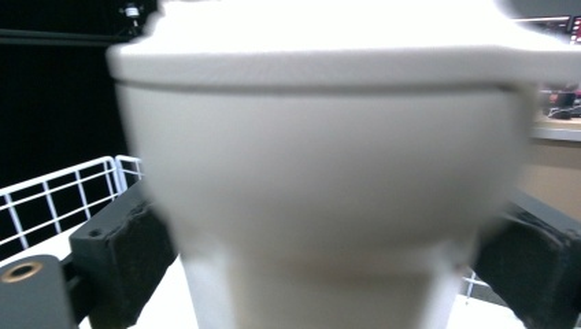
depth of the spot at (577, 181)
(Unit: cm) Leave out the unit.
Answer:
114.9
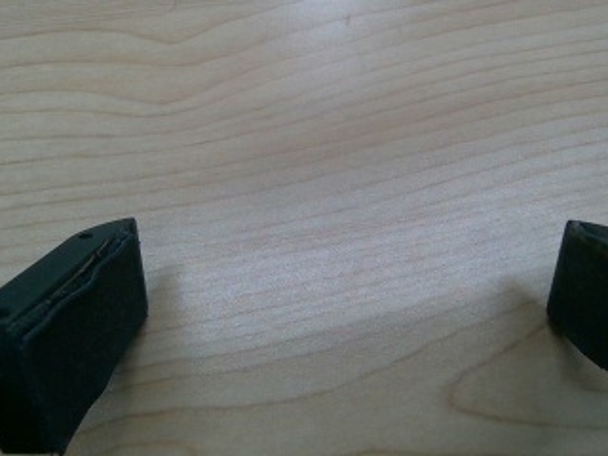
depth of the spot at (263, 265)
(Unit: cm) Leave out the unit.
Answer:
13.0
